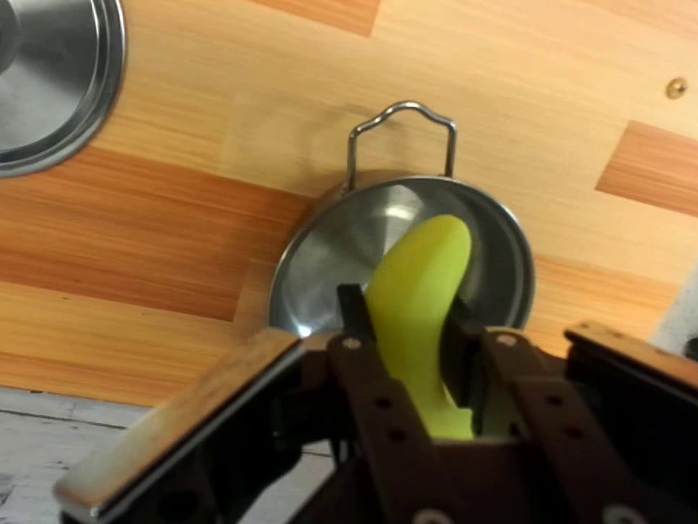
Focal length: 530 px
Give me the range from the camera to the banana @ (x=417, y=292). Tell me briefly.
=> The camera is separated from the banana @ (x=417, y=292) by 6.1 inches.
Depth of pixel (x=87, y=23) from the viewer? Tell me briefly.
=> The range from the camera to pixel (x=87, y=23) is 6.5 inches.
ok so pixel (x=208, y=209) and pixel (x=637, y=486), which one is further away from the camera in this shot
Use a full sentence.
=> Measured from the camera, the farther of pixel (x=208, y=209) and pixel (x=637, y=486) is pixel (x=208, y=209).
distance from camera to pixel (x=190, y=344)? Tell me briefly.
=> Pixel (x=190, y=344) is at a depth of 8.7 inches.
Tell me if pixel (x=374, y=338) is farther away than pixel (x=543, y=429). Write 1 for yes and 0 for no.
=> 1
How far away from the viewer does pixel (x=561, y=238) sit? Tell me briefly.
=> The camera's distance to pixel (x=561, y=238) comes out to 9.1 inches.
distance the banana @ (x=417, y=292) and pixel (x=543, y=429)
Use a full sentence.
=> The distance of the banana @ (x=417, y=292) from pixel (x=543, y=429) is about 2.7 inches.
